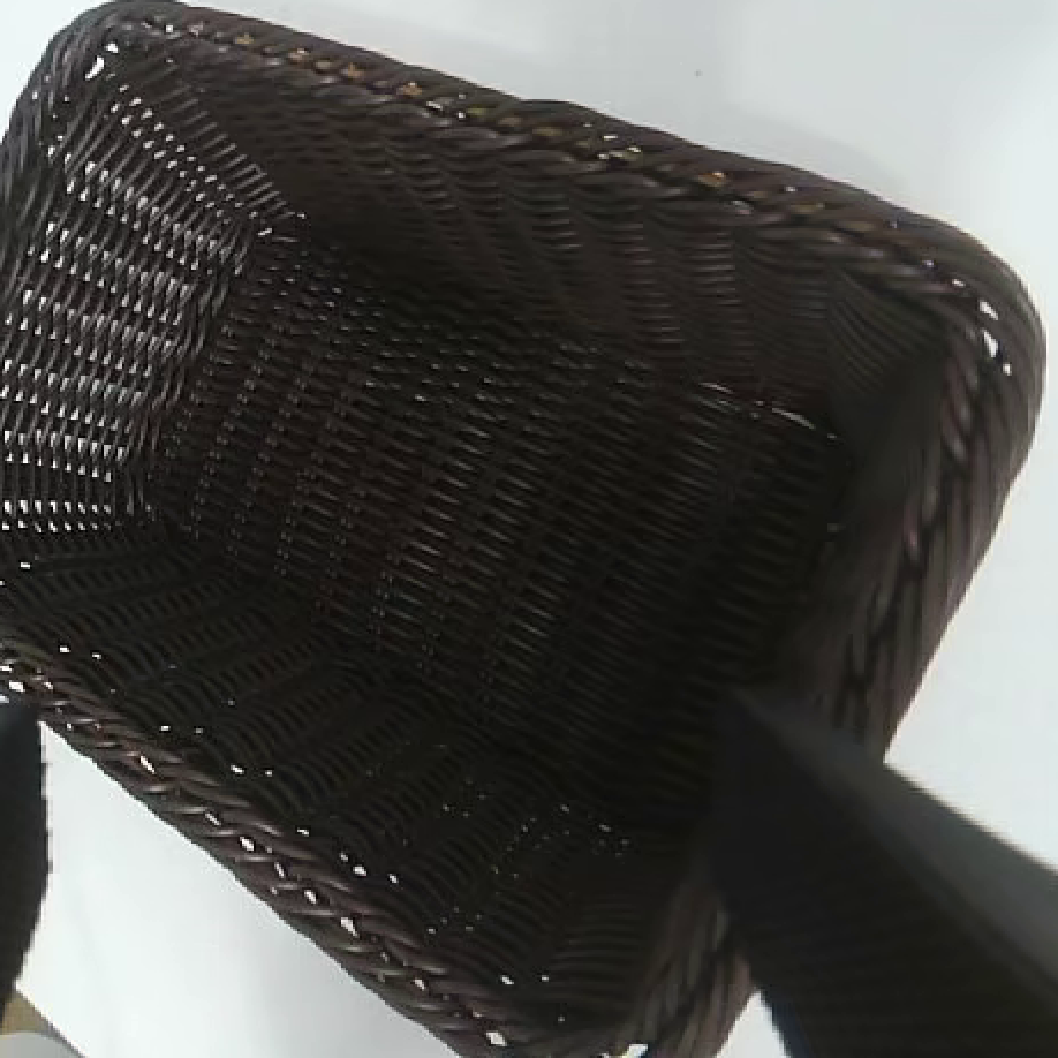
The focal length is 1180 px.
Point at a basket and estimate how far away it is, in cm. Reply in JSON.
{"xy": [74, 390], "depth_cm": 40.0}
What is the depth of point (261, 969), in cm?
37.3
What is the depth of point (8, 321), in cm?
37.5
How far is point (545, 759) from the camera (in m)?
0.335
